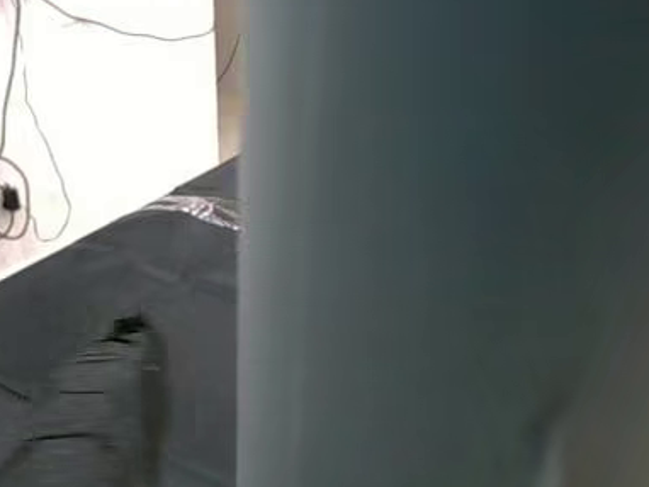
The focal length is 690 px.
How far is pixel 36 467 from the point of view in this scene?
0.064 metres

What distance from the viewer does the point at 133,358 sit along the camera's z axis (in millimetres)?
86

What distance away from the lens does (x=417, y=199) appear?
3.5 centimetres

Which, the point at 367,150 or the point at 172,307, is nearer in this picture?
the point at 367,150

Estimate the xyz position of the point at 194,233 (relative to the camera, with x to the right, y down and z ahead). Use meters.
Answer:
(-0.140, -0.011, 0.725)

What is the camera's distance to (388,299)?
0.121ft

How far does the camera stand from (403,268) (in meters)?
0.036

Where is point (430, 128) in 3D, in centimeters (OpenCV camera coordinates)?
(0.5, -0.5, 3.4)

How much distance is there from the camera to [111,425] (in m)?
0.071

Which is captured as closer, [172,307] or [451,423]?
[451,423]

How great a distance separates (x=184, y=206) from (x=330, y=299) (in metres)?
0.769

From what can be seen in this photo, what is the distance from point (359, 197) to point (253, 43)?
13mm

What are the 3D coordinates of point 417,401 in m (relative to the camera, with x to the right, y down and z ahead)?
(0.005, 0.009, 0.038)

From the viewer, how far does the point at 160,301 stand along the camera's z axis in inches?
23.29

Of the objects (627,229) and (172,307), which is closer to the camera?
(627,229)

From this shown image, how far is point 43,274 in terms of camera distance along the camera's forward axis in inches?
24.23

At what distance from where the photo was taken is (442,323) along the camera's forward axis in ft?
0.118
